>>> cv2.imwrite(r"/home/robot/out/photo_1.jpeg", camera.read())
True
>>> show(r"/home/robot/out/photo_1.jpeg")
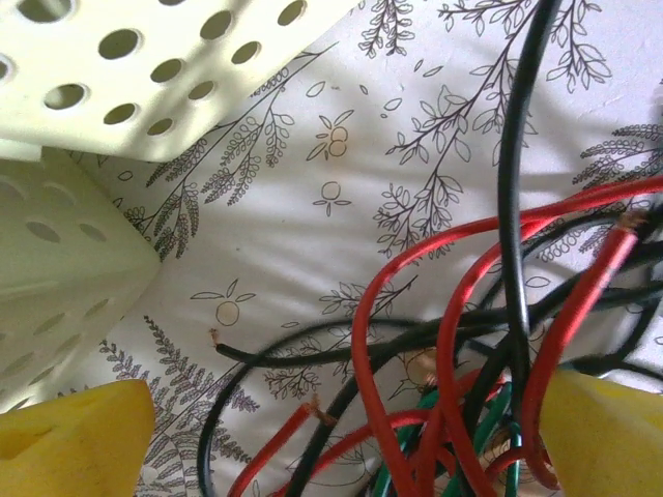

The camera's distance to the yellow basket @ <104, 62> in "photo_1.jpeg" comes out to 73 millimeters.
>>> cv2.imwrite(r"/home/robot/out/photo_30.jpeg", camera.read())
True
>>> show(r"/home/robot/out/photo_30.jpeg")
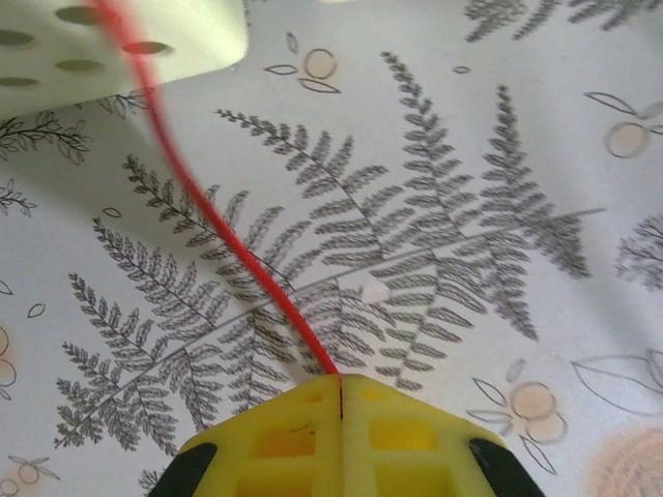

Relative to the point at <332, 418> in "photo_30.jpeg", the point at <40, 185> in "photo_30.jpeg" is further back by 40 millimeters.
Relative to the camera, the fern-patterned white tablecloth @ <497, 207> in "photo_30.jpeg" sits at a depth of 97 millimeters.
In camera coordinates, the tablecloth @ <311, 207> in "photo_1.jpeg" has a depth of 123 millimeters.
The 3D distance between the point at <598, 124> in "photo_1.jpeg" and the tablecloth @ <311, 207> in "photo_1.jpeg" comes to 82 millimeters.
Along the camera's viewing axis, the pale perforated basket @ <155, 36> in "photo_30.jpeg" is 73 millimeters out.
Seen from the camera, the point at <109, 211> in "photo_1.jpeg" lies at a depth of 123 millimeters.
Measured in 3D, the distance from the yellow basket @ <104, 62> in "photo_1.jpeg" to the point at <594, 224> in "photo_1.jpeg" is 121 millimeters.
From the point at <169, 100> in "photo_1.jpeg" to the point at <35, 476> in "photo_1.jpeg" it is 79 millimeters.
